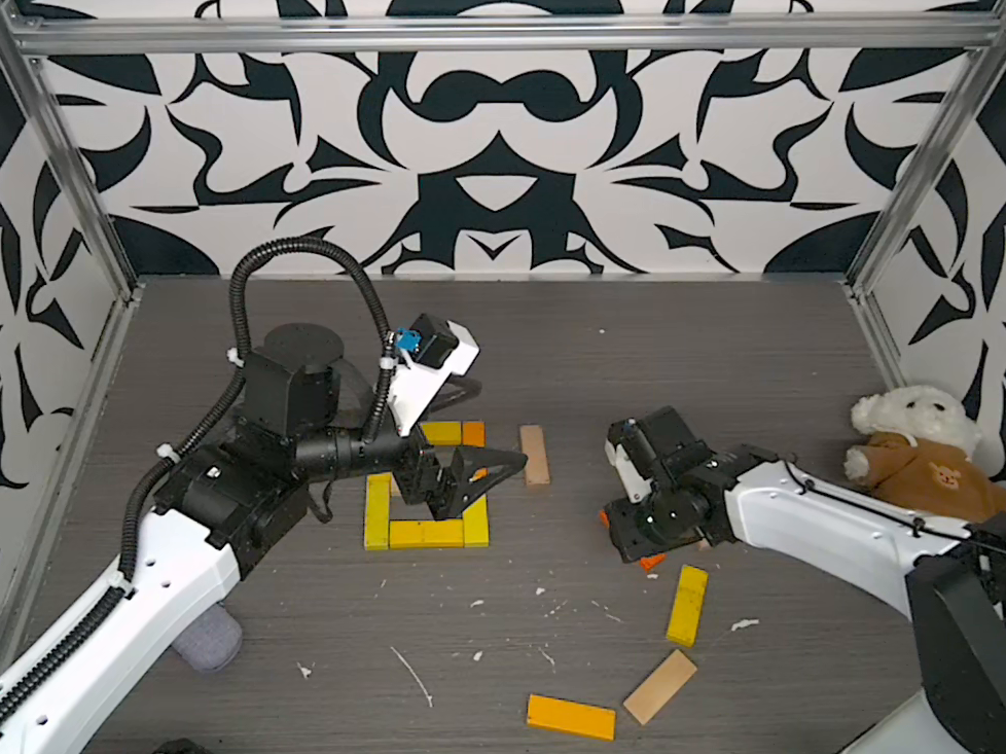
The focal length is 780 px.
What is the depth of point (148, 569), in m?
0.483
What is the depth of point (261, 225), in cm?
119.5
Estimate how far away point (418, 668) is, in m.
0.860
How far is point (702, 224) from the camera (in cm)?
120.6
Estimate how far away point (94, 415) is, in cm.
109.6
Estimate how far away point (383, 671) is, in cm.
86.0
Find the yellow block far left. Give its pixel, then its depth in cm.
(376, 521), 94.3 cm
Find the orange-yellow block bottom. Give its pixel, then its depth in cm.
(568, 718), 82.0 cm
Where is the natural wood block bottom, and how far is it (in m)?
(662, 685), 0.839 m
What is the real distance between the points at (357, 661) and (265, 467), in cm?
39.3
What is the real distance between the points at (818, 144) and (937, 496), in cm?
49.8
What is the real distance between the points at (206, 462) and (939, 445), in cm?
86.7
